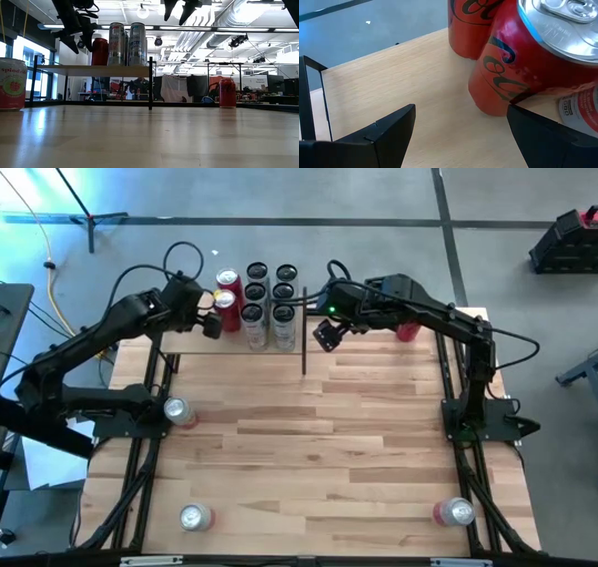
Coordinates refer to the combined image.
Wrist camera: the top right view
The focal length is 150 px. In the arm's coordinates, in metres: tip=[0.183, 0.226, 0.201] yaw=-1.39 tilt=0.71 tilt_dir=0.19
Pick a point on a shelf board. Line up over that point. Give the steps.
Shelf board: pixel (393, 79)
Going straight down, the gripper lands at: (459, 122)
Gap right in the image ≈ -0.080 m
Gap up in the image ≈ 0.051 m
Image right, in the arm's axes = (cos(yaw), sin(yaw)) = (cos(-1.39), sin(-1.39)) = (0.180, -0.984)
Image up, in the arm's axes = (-sin(yaw), cos(yaw)) = (0.984, 0.180)
Move = gap right * image right + gap up * image up = -0.080 * (0.180, -0.984) + 0.051 * (0.984, 0.180) = (0.036, 0.088) m
New position = tip + move = (0.183, 0.226) + (0.036, 0.088) = (0.219, 0.314) m
Distance to move = sqrt(0.036^2 + 0.088^2) = 0.095 m
Lined up to begin with (within 0.02 m)? 0.095 >= 0.02, so no
